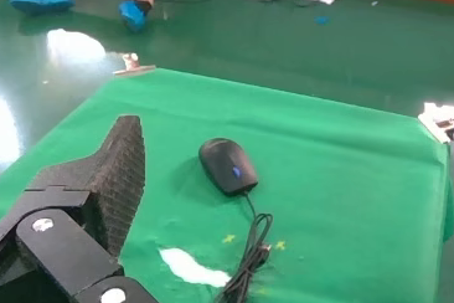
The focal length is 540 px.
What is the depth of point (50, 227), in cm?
10.5
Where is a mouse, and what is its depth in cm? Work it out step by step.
Location: (223, 157)
Endpoints: (209, 176), (247, 157)
Apparent size = sqrt((247 - 209)^2 + (176 - 157)^2) = 42 px
Real size: about 5.7 cm
Distance from the camera = focal length * real size / apparent size = 540 * 5.7 / 42 = 73.3 cm
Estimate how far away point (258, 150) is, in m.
0.792
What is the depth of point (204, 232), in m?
0.661
